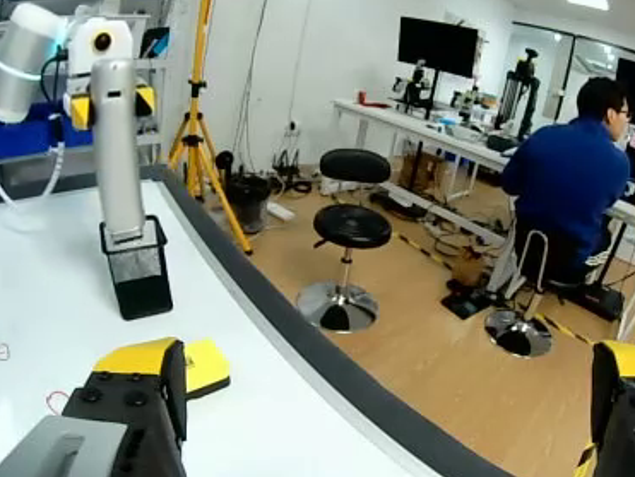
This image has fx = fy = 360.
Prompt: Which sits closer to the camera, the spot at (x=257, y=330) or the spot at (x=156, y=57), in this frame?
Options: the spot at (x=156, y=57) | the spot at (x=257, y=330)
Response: the spot at (x=257, y=330)

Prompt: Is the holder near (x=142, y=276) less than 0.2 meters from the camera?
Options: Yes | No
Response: No

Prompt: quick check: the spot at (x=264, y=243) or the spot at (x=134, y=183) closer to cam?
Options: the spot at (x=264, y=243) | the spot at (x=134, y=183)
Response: the spot at (x=134, y=183)

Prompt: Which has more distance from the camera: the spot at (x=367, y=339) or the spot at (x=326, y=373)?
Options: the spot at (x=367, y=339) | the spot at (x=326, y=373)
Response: the spot at (x=367, y=339)

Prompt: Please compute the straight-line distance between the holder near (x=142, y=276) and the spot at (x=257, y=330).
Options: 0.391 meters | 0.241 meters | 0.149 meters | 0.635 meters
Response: 0.149 meters

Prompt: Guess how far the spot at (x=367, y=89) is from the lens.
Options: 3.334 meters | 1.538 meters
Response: 3.334 meters

